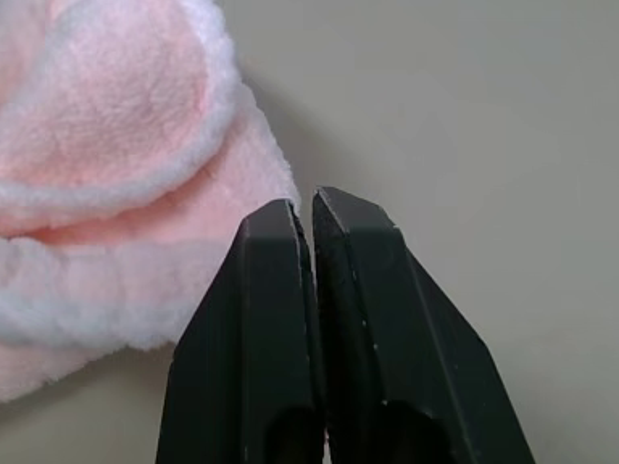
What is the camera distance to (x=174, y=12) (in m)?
0.150

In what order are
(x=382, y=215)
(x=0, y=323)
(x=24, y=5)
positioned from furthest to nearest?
(x=24, y=5)
(x=0, y=323)
(x=382, y=215)

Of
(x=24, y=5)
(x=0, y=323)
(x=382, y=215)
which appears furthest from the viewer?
(x=24, y=5)

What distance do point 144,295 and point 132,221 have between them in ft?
0.068

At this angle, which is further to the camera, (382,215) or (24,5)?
(24,5)

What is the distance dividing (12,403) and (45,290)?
46mm

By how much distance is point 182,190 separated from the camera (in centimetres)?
14.8

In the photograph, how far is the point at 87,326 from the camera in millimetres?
126

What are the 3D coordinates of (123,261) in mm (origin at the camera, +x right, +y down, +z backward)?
(-40, 7, -136)

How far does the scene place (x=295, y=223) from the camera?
0.275 feet

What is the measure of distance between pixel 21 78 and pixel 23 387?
0.077 m

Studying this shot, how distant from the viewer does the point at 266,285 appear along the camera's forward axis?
0.070m

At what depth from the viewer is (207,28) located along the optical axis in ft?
0.496

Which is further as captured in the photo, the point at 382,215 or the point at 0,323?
the point at 0,323

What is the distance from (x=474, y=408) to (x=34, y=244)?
0.335 ft

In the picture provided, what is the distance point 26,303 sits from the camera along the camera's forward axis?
12.3 cm

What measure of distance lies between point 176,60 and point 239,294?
3.65 inches

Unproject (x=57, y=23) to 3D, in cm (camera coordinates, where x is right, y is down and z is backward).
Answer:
(-6.4, -5.3, -15.3)

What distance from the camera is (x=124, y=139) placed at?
14.3cm

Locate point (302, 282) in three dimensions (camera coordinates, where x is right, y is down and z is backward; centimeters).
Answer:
(-0.1, 0.6, -7.2)

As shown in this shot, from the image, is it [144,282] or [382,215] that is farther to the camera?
[144,282]

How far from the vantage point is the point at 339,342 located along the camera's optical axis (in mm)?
72
